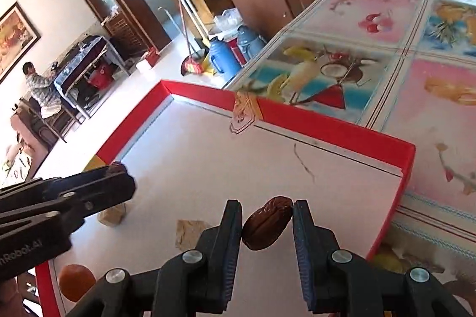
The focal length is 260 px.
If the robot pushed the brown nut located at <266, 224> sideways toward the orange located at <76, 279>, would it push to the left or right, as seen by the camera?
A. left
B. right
A.
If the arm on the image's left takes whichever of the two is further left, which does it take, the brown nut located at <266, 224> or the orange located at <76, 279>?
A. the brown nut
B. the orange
B.
